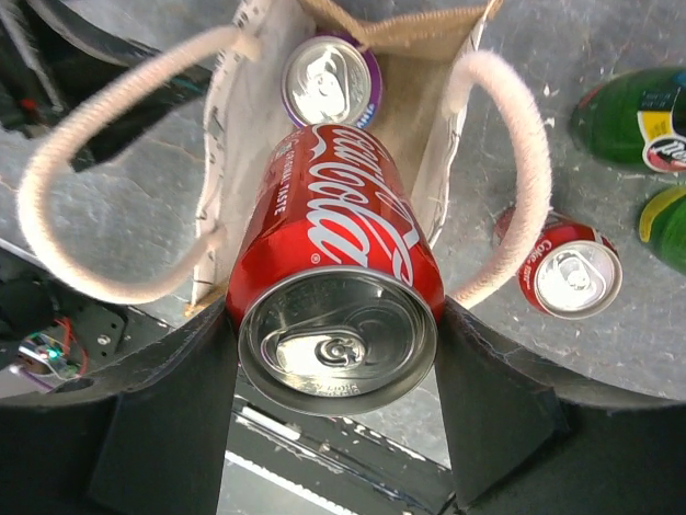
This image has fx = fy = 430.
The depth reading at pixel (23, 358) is 48.8 centimeters.
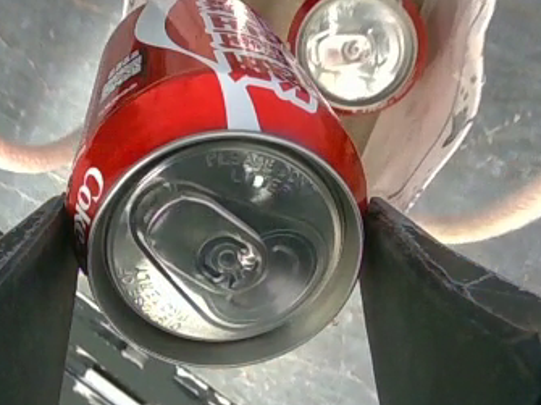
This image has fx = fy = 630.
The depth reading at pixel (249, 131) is 11.2 centimeters.
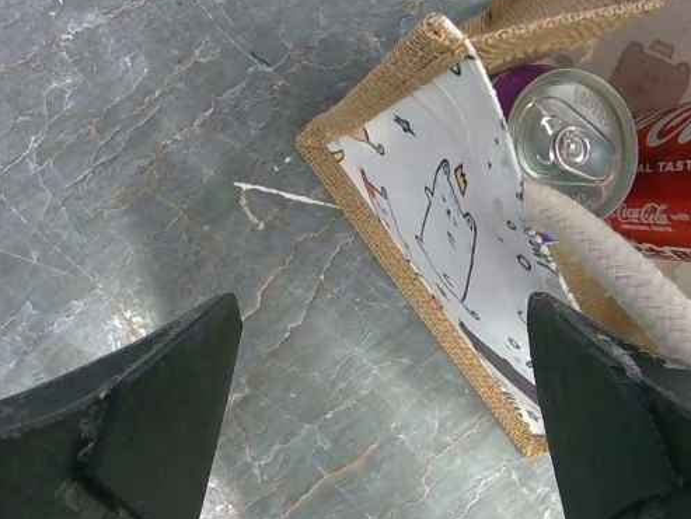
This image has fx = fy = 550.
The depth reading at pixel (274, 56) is 26.4 centimeters.
